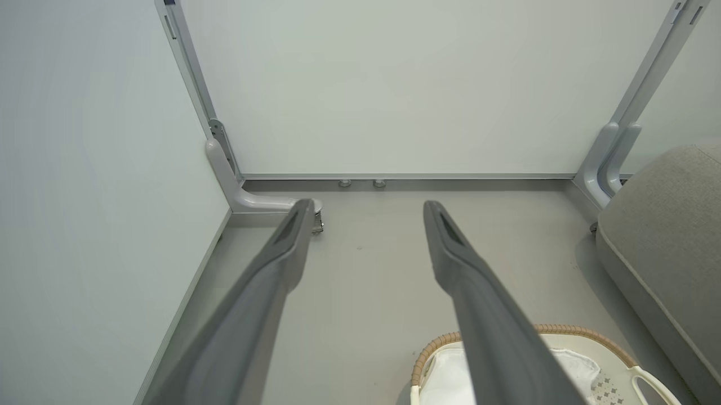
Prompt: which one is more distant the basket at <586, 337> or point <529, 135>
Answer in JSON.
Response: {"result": "point <529, 135>"}

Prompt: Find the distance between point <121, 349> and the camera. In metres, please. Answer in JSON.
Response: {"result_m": 0.316}

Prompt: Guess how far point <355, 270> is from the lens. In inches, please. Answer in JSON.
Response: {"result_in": 22.6}

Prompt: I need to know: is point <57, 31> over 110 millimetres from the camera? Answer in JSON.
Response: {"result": true}

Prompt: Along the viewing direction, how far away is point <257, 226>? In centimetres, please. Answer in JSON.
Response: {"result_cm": 66.2}

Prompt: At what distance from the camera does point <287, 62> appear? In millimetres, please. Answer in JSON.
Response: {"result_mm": 523}

